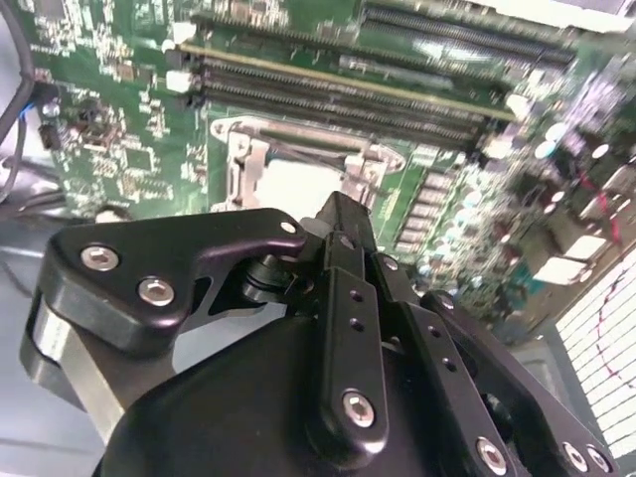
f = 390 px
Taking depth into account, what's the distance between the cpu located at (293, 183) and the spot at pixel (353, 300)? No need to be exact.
0.14 metres
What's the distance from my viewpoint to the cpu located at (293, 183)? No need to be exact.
0.22 metres
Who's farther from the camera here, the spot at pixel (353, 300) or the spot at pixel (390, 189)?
The spot at pixel (390, 189)
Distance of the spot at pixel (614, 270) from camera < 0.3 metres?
Yes
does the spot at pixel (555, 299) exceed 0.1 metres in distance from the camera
Yes
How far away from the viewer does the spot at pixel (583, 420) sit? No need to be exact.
0.20 metres
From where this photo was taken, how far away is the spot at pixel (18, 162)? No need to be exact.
0.18 metres
